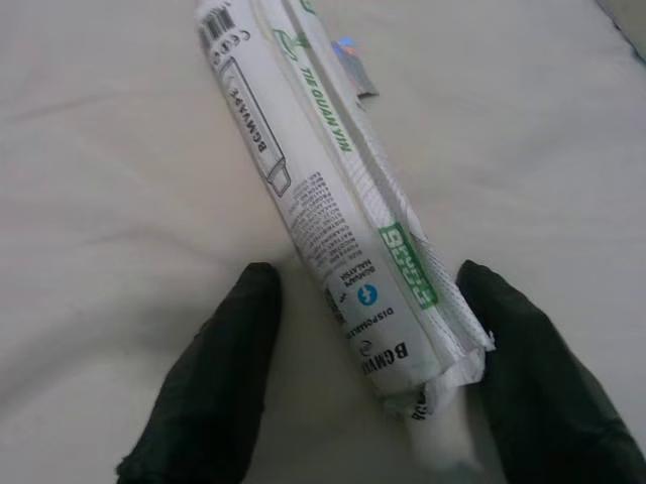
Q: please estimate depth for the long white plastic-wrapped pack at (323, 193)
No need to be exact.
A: around 10 cm
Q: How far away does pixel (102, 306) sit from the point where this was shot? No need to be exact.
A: around 9 cm
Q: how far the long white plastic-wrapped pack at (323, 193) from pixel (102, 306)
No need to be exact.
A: around 6 cm
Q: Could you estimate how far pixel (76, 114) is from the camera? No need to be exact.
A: around 11 cm
